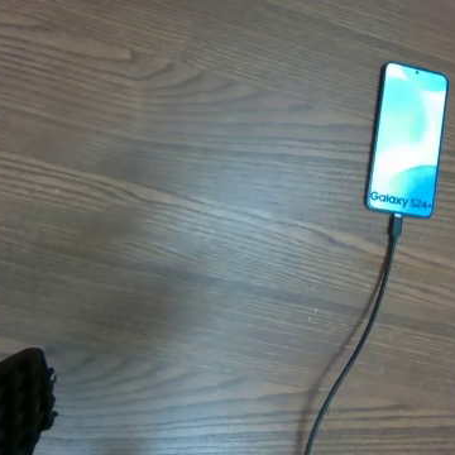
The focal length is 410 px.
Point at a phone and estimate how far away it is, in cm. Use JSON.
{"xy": [412, 105], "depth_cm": 43.1}
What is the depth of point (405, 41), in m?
0.442
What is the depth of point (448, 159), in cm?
44.9
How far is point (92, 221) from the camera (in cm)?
37.8
